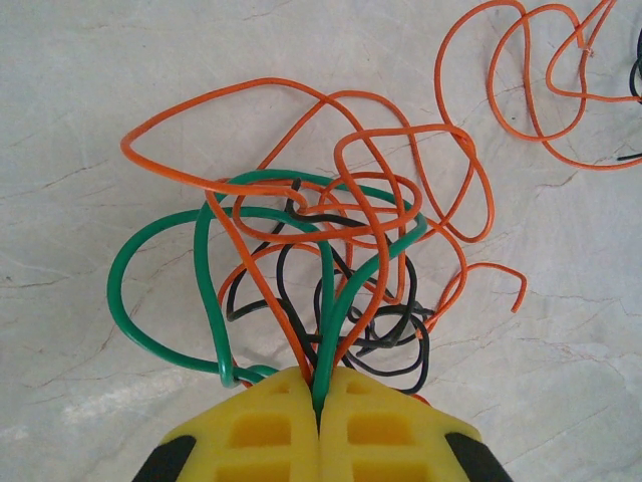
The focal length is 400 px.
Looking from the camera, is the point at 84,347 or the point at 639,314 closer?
the point at 84,347

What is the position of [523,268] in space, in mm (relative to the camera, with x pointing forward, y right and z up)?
(183, 97, -12)

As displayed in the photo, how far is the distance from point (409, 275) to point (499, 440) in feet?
0.384

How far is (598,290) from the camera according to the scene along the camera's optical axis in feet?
0.694

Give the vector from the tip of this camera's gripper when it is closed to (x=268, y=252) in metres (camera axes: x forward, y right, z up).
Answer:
(0.033, -0.016, 0.032)

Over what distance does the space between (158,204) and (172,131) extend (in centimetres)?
2.1

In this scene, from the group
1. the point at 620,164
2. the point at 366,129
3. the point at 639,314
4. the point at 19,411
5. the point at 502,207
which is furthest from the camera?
the point at 639,314

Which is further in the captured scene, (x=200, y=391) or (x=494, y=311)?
(x=494, y=311)

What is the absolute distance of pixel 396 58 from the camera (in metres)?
0.137

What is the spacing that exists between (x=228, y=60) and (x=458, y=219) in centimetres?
10.6

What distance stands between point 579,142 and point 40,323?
22.6cm

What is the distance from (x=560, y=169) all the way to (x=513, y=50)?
0.060 metres

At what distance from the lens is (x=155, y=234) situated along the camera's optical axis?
0.113 metres

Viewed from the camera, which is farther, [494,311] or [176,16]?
[494,311]

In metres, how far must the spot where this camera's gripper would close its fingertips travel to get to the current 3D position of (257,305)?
0.041

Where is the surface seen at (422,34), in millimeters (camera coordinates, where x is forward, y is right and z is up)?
(139, 38, 74)

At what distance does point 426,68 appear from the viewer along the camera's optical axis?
143mm

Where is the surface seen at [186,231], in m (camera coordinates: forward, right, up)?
(0.117, -0.038, 0.003)

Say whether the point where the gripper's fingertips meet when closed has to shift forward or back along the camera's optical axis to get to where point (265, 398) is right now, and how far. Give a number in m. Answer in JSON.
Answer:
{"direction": "back", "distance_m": 0.019}

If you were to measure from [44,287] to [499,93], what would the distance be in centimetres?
17.3

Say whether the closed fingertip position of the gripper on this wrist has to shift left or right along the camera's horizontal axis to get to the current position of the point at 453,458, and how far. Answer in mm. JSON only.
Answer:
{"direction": "right", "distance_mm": 19}

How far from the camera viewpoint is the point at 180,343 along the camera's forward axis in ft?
0.398

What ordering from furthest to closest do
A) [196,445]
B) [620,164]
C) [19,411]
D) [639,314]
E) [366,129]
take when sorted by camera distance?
[639,314]
[620,164]
[366,129]
[19,411]
[196,445]

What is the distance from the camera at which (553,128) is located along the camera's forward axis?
0.176 metres

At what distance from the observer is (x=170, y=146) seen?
11.1 cm

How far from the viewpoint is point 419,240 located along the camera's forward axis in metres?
0.152

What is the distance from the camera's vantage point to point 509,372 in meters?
0.191
